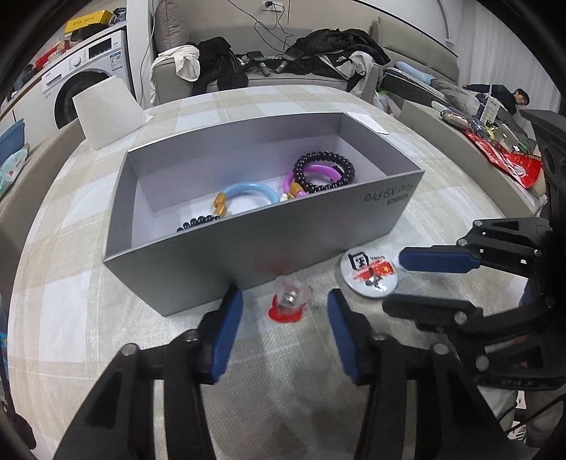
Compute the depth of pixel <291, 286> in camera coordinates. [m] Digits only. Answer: 0.118
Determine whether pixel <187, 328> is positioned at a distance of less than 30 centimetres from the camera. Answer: Yes.
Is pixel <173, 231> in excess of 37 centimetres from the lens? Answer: No.
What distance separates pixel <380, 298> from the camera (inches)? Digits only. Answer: 5.1
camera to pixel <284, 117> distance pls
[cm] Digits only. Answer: 15.2
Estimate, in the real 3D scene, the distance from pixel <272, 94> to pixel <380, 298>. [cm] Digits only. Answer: 43.9
